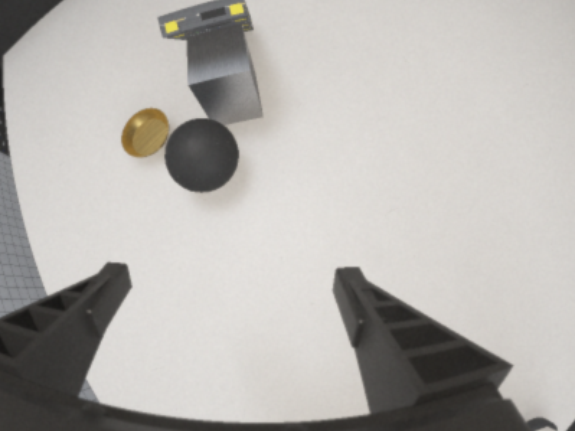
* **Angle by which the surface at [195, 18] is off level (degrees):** 43
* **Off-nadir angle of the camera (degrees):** 11
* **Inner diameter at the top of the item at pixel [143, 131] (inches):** 2
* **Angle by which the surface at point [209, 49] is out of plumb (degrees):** 90
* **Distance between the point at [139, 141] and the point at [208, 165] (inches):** 5
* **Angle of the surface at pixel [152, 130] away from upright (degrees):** 90
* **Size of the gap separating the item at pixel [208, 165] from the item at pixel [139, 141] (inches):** 1
